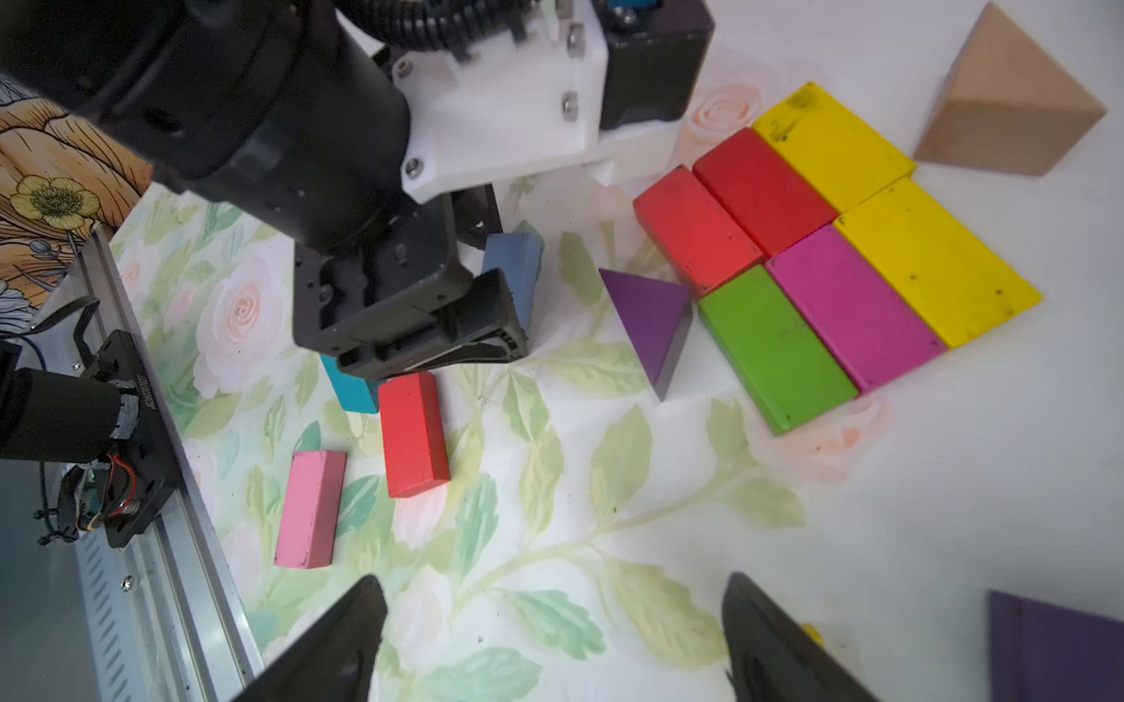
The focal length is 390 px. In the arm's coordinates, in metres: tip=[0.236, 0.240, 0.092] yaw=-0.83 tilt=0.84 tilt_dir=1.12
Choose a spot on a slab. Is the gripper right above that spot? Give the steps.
Slab: at (794, 378)
Where the gripper would land: (627, 551)
Offset right in the image ≈ 0.069 m
Offset up in the image ≈ 0.061 m
Image right, in the arm's axes = (cos(yaw), sin(yaw)) = (cos(-0.83), sin(-0.83)) = (0.675, -0.738)
Image up, in the arm's axes = (-sin(yaw), cos(yaw)) = (0.738, 0.675)
Move = offset right × image right + offset up × image up = 0.069 × (0.675, -0.738) + 0.061 × (0.738, 0.675) = (0.092, -0.010) m
Goal = tip + move = (0.236, 0.240) + (0.092, -0.010) = (0.328, 0.230) m
Length of the move = √(0.092² + (-0.010)²) = 0.093 m
Lined up (within 0.02 m)? 0.093 ≥ 0.02, so no
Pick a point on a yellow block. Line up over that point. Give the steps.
Yellow block: at (954, 281)
Where the gripper would land: (627, 551)
Offset right in the image ≈ 0.123 m
Offset up in the image ≈ 0.089 m
Image right, in the arm's axes = (cos(yaw), sin(yaw)) = (cos(-0.83), sin(-0.83)) = (0.675, -0.738)
Image up, in the arm's axes = (-sin(yaw), cos(yaw)) = (0.738, 0.675)
Move = offset right × image right + offset up × image up = 0.123 × (0.675, -0.738) + 0.089 × (0.738, 0.675) = (0.149, -0.031) m
Goal = tip + move = (0.236, 0.240) + (0.149, -0.031) = (0.385, 0.209) m
Length of the move = √(0.149² + (-0.031)²) = 0.152 m
Lined up already (within 0.02 m)? 0.152 ≥ 0.02, so no
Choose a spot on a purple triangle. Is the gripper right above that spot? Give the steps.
Purple triangle: at (653, 303)
Where the gripper would land: (627, 551)
Offset right in the image ≈ 0.022 m
Offset up in the image ≈ 0.091 m
Image right, in the arm's axes = (cos(yaw), sin(yaw)) = (cos(-0.83), sin(-0.83)) = (0.675, -0.738)
Image up, in the arm's axes = (-sin(yaw), cos(yaw)) = (0.738, 0.675)
Move = offset right × image right + offset up × image up = 0.022 × (0.675, -0.738) + 0.091 × (0.738, 0.675) = (0.082, 0.045) m
Goal = tip + move = (0.236, 0.240) + (0.082, 0.045) = (0.318, 0.285) m
Length of the move = √(0.082² + 0.045²) = 0.094 m
Lined up (within 0.02 m)? 0.094 ≥ 0.02, so no
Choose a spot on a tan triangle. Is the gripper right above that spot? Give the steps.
Tan triangle: at (1004, 71)
Where the gripper would land: (627, 551)
Offset right in the image ≈ 0.144 m
Offset up in the image ≈ 0.153 m
Image right, in the arm's axes = (cos(yaw), sin(yaw)) = (cos(-0.83), sin(-0.83)) = (0.675, -0.738)
Image up, in the arm's axes = (-sin(yaw), cos(yaw)) = (0.738, 0.675)
Move = offset right × image right + offset up × image up = 0.144 × (0.675, -0.738) + 0.153 × (0.738, 0.675) = (0.210, -0.003) m
Goal = tip + move = (0.236, 0.240) + (0.210, -0.003) = (0.446, 0.237) m
Length of the move = √(0.210² + (-0.003)²) = 0.210 m
Lined up (within 0.02 m)? 0.210 ≥ 0.02, so no
